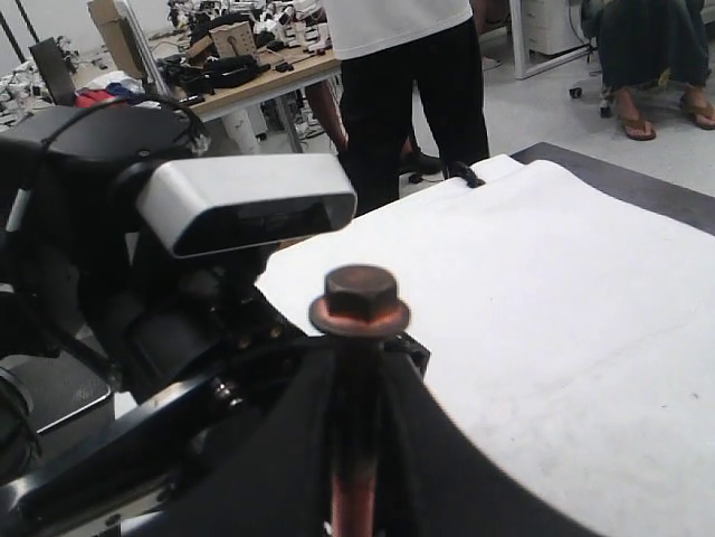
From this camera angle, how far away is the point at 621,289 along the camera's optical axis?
1.685ft

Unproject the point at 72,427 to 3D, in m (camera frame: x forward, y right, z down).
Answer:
(0.547, -0.284, 0.182)

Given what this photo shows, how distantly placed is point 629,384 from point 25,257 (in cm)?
40.8

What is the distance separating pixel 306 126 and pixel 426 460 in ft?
11.472

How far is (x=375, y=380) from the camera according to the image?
0.106 m

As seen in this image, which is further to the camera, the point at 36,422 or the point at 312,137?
the point at 312,137

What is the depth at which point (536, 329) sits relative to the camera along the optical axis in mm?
498

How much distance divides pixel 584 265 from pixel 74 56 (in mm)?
3817

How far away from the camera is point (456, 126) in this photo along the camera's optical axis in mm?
1540

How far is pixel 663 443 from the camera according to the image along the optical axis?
14.72 inches

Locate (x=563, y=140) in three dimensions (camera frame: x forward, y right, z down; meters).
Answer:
(2.545, 0.944, -0.478)

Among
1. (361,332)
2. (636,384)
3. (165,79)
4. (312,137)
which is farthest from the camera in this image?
(312,137)

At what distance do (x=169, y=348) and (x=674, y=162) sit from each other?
7.693ft

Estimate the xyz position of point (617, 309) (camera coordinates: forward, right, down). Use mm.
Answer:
(494, 231, 58)

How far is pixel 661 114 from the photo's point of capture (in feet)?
8.237

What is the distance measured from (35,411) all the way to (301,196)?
550 mm

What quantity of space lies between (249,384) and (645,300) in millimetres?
421

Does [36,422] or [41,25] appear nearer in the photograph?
[36,422]

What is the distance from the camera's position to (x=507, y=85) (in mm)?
3407

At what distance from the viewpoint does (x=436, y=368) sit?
1.597 ft

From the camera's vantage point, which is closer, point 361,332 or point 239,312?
point 361,332

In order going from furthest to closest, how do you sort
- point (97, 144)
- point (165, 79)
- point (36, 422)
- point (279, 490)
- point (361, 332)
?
point (165, 79)
point (36, 422)
point (97, 144)
point (361, 332)
point (279, 490)

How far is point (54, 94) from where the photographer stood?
5.533ft
